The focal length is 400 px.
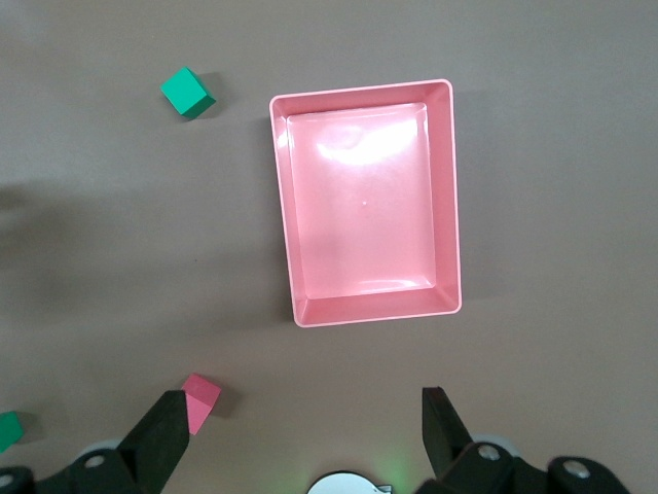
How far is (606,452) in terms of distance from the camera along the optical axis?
722 mm

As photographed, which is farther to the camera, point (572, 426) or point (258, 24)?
point (572, 426)

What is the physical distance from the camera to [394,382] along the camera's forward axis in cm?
69.5

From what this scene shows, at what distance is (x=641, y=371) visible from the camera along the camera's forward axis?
690mm

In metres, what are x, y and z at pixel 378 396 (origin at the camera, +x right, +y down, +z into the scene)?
(0.084, 0.261, 0.701)

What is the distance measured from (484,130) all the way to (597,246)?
0.272 metres

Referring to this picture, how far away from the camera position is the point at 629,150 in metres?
0.619

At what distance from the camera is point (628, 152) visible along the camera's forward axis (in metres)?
0.620

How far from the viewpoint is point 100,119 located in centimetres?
61.2

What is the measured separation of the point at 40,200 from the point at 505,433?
35.03 inches

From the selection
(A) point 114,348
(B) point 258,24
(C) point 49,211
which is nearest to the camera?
(B) point 258,24

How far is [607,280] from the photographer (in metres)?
0.659

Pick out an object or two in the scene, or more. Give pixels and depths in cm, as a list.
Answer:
- pink tray [364,308]: 61.2 cm

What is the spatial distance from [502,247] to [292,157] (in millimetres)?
369

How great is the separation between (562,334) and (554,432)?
0.189 metres

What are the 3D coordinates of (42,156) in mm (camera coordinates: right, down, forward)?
(-456, -145, 623)

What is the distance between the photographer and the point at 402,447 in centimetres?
72.0

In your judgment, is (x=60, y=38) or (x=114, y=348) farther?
(x=114, y=348)
